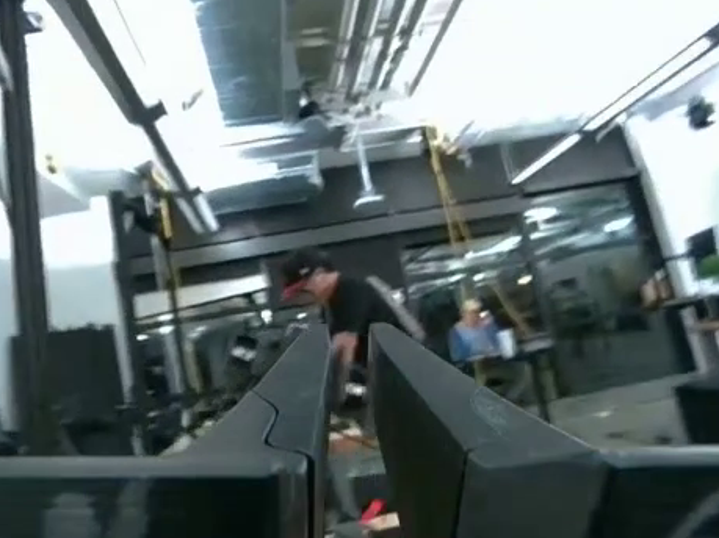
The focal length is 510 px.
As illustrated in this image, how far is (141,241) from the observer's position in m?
4.840

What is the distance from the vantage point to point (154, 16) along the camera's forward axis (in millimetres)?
2594

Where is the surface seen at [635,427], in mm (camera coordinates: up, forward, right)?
(-1209, 4104, 2085)

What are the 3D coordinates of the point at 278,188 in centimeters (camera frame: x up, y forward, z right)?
(81.7, 512.6, -83.0)

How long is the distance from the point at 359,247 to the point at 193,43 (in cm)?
291.2

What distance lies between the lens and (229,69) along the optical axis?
3.153 meters

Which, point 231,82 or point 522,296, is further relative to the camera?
point 522,296

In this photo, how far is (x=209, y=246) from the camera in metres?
5.375

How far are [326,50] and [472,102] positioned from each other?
1682mm

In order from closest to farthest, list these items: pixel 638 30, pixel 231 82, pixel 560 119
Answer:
pixel 231 82 → pixel 638 30 → pixel 560 119

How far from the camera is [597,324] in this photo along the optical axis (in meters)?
5.307

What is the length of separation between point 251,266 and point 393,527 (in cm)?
476.2

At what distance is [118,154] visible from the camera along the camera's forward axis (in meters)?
4.014

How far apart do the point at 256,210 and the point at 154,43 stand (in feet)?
8.955

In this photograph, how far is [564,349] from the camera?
5.232 m

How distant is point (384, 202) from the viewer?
17.980ft

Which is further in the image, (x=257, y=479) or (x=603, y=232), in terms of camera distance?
(x=603, y=232)

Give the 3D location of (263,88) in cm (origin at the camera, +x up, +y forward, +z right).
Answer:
(123.9, 344.0, -65.6)

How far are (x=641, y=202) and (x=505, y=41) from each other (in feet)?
8.977

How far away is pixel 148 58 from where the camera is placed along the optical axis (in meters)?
2.908

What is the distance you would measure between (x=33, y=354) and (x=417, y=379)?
2.573ft

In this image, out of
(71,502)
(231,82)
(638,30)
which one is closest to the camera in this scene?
(71,502)
